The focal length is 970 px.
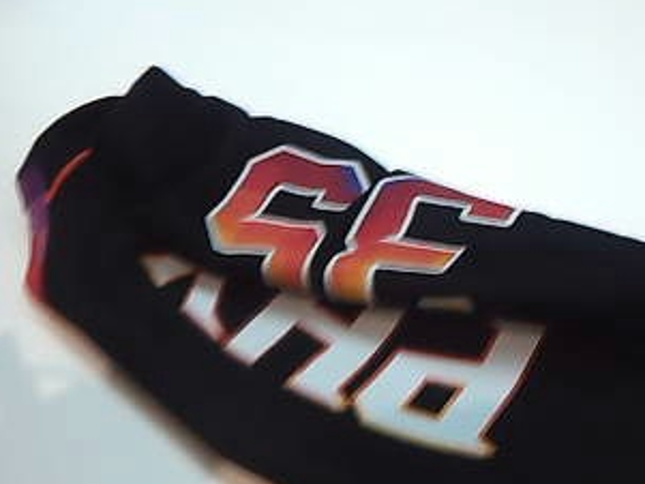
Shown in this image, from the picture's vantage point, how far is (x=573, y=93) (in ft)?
1.529

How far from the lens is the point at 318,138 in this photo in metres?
0.498

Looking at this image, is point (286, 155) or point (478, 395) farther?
point (286, 155)

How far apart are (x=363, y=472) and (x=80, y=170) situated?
0.794ft

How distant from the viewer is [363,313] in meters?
0.443

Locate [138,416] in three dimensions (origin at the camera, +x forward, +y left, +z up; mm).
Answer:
(469, 86, -82)

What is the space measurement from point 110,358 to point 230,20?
0.779 ft

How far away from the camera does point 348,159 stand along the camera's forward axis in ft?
1.586

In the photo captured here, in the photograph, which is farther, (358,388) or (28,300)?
(28,300)

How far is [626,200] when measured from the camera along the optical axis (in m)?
0.420

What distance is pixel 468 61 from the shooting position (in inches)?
20.00

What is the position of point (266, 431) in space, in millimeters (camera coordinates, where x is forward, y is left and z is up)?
(410, 23, -79)

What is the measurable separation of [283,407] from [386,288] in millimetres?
67

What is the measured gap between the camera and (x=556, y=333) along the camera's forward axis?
0.387 meters

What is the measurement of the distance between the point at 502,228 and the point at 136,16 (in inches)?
13.48

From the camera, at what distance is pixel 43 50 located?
0.678m

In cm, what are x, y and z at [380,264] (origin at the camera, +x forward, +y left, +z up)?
(41.7, -2.5, -1.0)

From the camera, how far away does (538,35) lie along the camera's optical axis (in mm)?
496

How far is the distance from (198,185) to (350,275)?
11.1 cm

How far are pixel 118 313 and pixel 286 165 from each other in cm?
10.8
